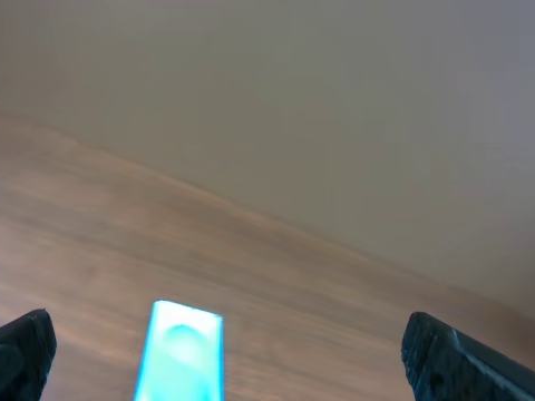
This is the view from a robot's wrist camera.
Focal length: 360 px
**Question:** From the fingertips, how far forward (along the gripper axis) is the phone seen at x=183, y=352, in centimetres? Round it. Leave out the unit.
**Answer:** 16

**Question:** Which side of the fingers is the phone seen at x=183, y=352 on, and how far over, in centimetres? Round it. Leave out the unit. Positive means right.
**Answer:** -5

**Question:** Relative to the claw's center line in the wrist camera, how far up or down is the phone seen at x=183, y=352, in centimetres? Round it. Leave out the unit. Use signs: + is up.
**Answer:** -19

